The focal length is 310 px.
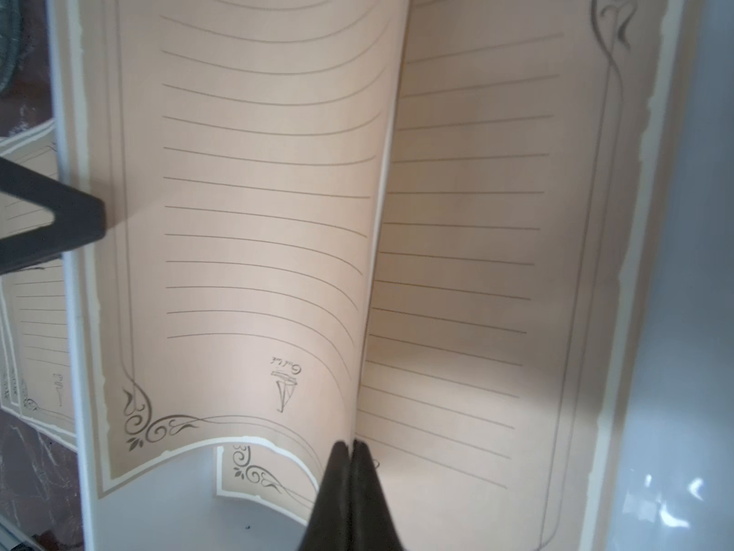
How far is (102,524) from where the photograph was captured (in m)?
0.13

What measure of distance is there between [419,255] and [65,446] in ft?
1.24

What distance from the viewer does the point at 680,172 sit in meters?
0.10

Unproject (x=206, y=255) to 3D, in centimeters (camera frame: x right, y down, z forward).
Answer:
(-7.8, -0.9, 14.5)

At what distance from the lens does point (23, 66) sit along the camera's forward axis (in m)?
0.25

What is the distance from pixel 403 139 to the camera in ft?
0.43

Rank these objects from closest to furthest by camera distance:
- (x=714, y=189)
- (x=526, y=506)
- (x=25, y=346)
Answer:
(x=714, y=189) → (x=526, y=506) → (x=25, y=346)

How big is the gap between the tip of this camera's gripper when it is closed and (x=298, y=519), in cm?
11.9

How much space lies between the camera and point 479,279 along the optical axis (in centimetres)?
12.5

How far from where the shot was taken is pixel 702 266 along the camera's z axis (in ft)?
0.33

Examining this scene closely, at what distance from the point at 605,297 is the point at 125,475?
0.698 ft

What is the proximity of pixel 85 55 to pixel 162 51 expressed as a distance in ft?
0.09

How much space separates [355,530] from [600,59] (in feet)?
0.47

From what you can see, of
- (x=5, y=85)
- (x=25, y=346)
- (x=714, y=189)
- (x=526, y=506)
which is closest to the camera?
(x=714, y=189)

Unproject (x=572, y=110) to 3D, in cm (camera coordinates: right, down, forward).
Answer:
(6.9, -5.2, 10.9)

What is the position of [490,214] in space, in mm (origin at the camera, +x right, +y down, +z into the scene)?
(46, -22, 121)

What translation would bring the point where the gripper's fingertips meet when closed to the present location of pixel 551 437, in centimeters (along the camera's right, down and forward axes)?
(7.4, 0.5, 2.5)

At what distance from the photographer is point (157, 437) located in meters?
0.15

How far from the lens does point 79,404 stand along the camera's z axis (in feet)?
0.41

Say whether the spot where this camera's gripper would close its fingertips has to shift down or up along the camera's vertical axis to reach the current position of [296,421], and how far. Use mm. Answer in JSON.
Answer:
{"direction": "down", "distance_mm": 20}

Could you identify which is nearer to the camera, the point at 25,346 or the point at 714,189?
the point at 714,189

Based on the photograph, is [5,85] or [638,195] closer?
[638,195]

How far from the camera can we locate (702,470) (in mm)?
102

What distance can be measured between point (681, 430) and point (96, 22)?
243 mm

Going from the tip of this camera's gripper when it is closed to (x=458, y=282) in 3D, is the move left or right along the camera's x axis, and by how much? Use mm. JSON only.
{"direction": "right", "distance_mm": 42}

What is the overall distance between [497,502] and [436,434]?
3.2 centimetres
